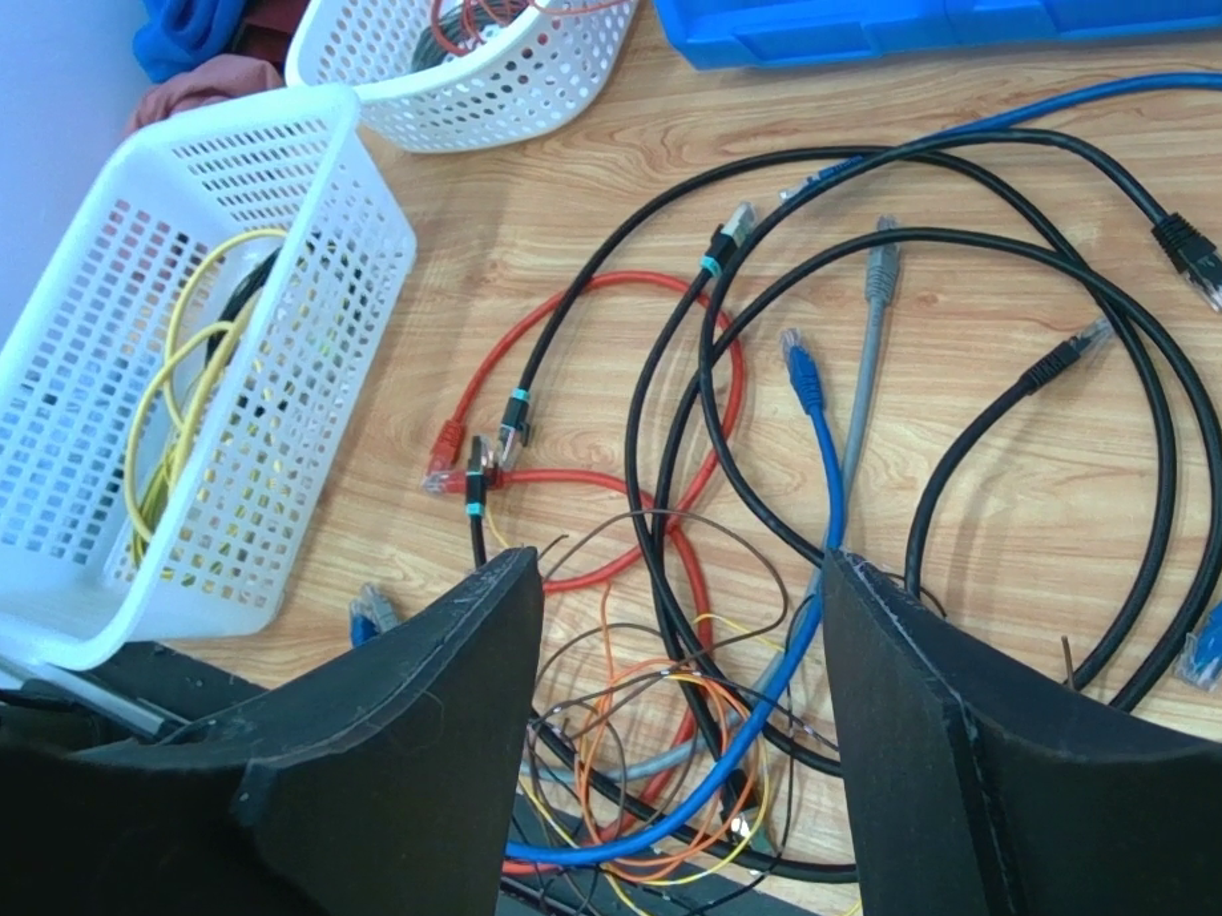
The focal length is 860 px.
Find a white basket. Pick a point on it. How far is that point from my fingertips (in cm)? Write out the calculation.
Where the fingertips would meet: pixel (676, 574), depth ≈ 14.9 cm
White basket: pixel (15, 576), depth ≈ 55.1 cm
Ahead = object depth - fingertip depth = 55.1 - 14.9 = 40.2 cm
Right of the fingertips ≈ -43.1 cm
Down from the fingertips ≈ 4.8 cm
Total distance = √(ahead² + right² + down²) = √(40.2² + (-43.1)² + 4.8²) = 59.1 cm
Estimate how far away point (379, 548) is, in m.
0.487
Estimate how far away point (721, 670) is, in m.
0.364
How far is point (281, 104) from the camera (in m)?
0.522
